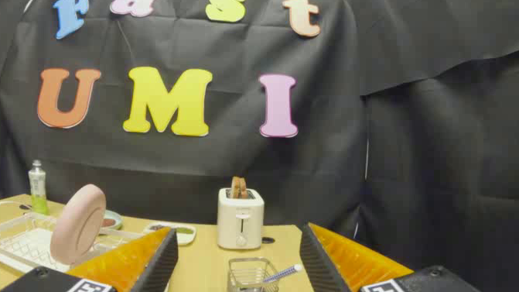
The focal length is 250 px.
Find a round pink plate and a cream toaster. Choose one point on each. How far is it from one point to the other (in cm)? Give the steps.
Round pink plate: at (78, 225), depth ≈ 32.9 cm
Cream toaster: at (240, 219), depth ≈ 59.8 cm
Gap across the image ≈ 28.4 cm
Depth gap = 59.8 − 32.9 = 26.9 cm
Straight-line distance = √(gap across the image² + depth gap²) = √(28.4² + 26.9²) = 39.1 cm
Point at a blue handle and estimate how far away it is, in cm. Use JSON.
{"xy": [282, 273], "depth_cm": 29.6}
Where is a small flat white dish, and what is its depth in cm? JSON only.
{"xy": [188, 238], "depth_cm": 62.3}
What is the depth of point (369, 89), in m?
0.95
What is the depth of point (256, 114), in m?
0.95
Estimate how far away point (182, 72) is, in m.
0.92
